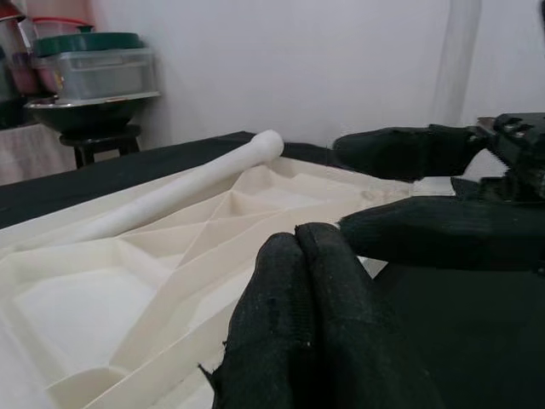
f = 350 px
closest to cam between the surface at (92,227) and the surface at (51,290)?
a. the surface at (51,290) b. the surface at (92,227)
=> a
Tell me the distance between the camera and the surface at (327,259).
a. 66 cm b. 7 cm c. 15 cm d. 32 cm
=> b
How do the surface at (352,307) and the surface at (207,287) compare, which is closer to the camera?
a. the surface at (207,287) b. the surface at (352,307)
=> b
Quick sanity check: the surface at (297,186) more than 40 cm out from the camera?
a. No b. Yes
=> b
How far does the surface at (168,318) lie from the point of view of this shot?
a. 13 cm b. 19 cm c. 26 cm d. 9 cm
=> c
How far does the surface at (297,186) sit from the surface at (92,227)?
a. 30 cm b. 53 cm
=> a
